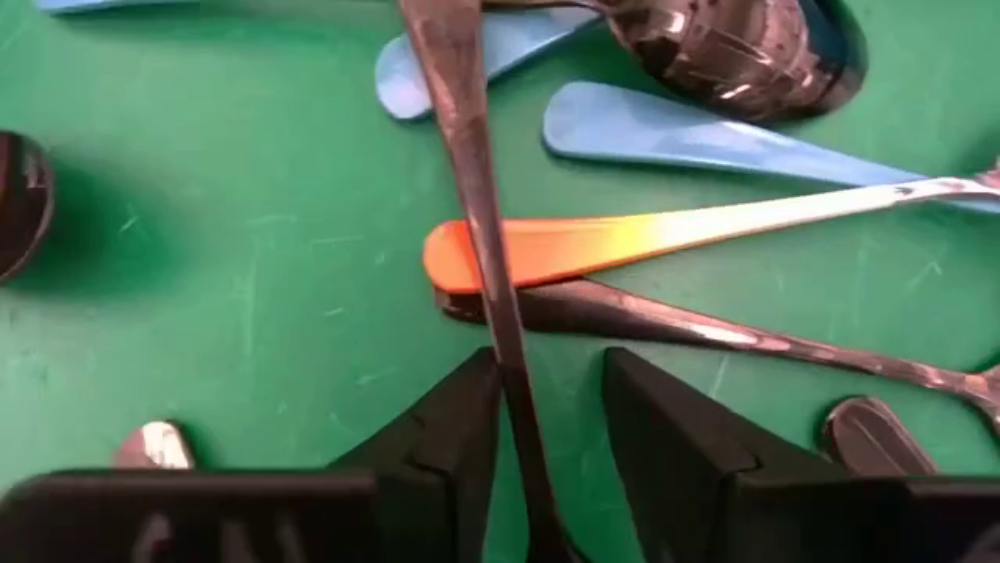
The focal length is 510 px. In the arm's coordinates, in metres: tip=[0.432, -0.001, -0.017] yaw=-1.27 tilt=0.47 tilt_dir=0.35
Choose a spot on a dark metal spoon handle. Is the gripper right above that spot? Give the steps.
Dark metal spoon handle: pixel (475, 235)
Spot straight below the gripper: (554, 371)
Gap right in the picture: about -0.015 m
Gap up in the picture: about 0.025 m
Picture right, in the arm's axes = (cos(yaw), sin(yaw)) = (cos(-1.27), sin(-1.27)) = (0.296, -0.955)
Picture up, in the arm's axes = (-sin(yaw), cos(yaw)) = (0.955, 0.296)
Move = gap right * picture right + gap up * picture up = -0.015 * (0.296, -0.955) + 0.025 * (0.955, 0.296) = (0.019, 0.022) m
Target = tip + move = (0.432, -0.001) + (0.019, 0.022) = (0.451, 0.021) m
Length of the move = sqrt(0.019^2 + 0.022^2) = 0.029 m
Lined up (within 0.02 m)? 0.029 >= 0.02, so no
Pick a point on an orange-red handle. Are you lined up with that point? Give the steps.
Orange-red handle: pixel (627, 243)
Spot straight below the gripper: (554, 371)
Gap right in the picture: about 0.012 m
Gap up in the picture: about 0.024 m
Picture right, in the arm's axes = (cos(yaw), sin(yaw)) = (cos(-1.27), sin(-1.27)) = (0.296, -0.955)
Picture up, in the arm's axes = (-sin(yaw), cos(yaw)) = (0.955, 0.296)
Move = gap right * picture right + gap up * picture up = 0.012 * (0.296, -0.955) + 0.024 * (0.955, 0.296) = (0.026, -0.004) m
Target = tip + move = (0.432, -0.001) + (0.026, -0.004) = (0.458, -0.005) m
Length of the move = sqrt(0.026^2 + (-0.004)^2) = 0.026 m
Lined up (within 0.02 m)? 0.026 >= 0.02, so no
